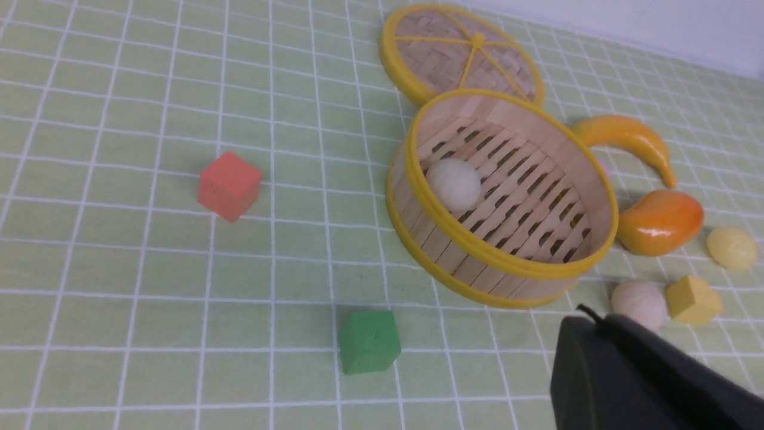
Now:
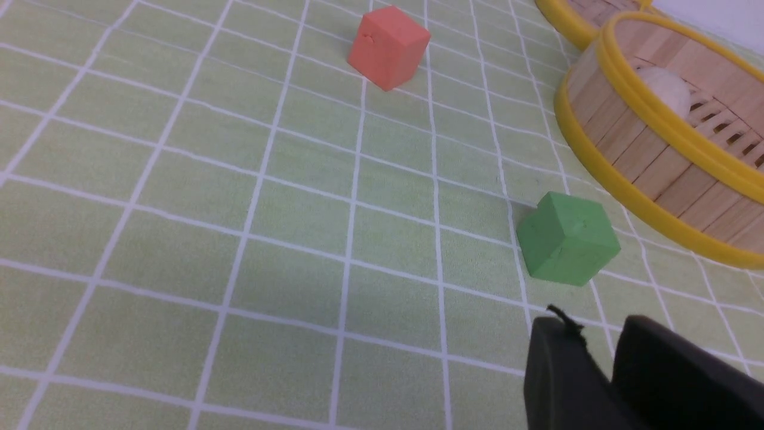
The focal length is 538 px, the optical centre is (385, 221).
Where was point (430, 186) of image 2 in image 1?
[268, 313]
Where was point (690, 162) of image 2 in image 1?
[467, 253]
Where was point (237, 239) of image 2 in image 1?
[113, 414]
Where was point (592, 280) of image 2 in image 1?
[395, 362]
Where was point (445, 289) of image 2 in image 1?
[275, 408]
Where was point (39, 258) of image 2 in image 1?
out of view
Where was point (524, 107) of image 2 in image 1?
[357, 197]
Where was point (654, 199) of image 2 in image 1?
[451, 274]
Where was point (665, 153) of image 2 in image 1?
[451, 245]
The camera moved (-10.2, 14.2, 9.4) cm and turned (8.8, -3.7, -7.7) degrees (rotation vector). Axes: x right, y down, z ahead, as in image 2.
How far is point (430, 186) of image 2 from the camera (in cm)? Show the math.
Match in image 1: (268, 313)
Lens distortion: small
Without the rotation = (268, 313) rotated by (-8.8, 3.7, 7.7) degrees = (283, 384)
Disparity in y = 384 - 186 = 198 px
Pixels from centre = 384 - 221 = 163 px
Depth = (focal length · move down - pixels from centre · move ahead) / disparity = (538 · 14.2 - 163 · 9.4) / 198 = (7639.6 - 1532.2) / 198 = 6107.4 / 198 = 30.8 cm
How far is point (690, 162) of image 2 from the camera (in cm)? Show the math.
Match in image 1: (467, 253)
Lens distortion: small
Without the rotation = (467, 253) rotated by (-8.8, 3.7, 7.7) degrees = (494, 352)
Disparity in x = 494 - 690 = -196 px
Pixels from centre = 494 - 385 = 109 px
Depth = (focal length · move right - pixels from centre · move ahead) / disparity = (538 · (-10.2) - 109 · 9.4) / (-196) = (-5487.6 - 1024.6) / (-196) = -6512.2 / (-196) = 33.2 cm
